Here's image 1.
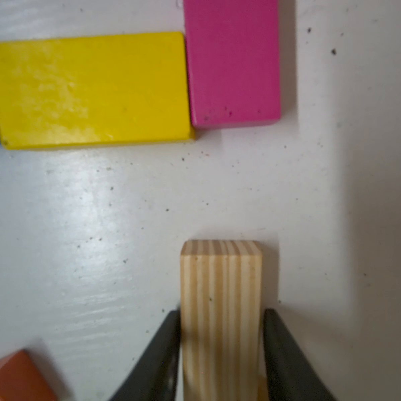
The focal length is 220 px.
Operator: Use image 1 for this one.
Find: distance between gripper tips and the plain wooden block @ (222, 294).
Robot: Something like 2.4 cm.
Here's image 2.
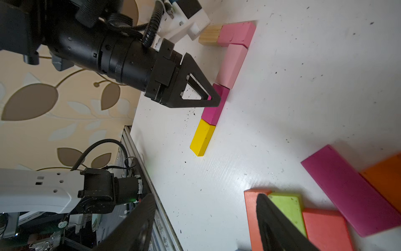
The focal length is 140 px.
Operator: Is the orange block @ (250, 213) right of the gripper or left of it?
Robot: I'm going with right.
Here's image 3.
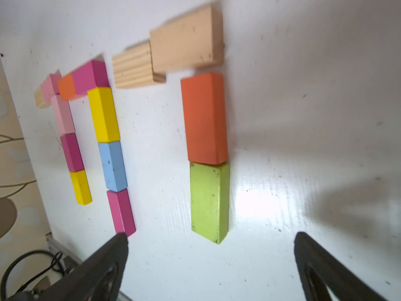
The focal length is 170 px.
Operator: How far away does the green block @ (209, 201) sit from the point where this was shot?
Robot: Roughly 13.4 cm from the viewpoint.
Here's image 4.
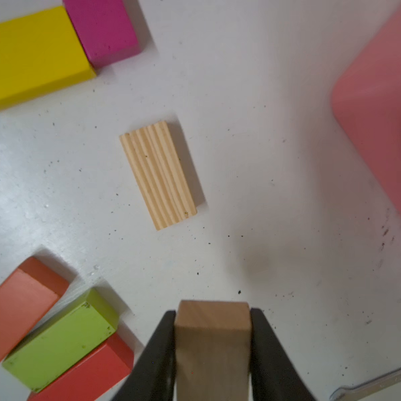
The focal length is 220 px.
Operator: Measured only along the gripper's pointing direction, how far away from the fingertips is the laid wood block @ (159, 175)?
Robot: About 7.3 cm, forward only.
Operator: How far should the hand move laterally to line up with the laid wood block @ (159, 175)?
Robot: 3.4 cm left, approximately.
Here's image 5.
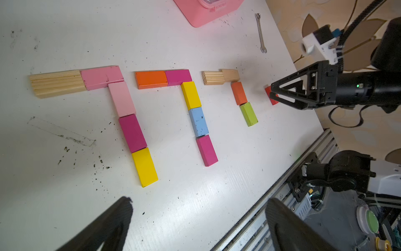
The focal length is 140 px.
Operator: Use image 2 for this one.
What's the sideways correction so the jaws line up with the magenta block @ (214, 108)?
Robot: About 1.6 cm right, I think.
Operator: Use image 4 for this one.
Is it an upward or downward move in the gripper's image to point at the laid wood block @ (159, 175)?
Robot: Go up to aim at the laid wood block @ (159, 175).
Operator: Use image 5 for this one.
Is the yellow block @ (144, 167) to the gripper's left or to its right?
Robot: Looks like left.
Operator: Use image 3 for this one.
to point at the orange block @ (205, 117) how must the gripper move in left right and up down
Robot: 0.4 cm left and 5.2 cm up in the gripper frame.
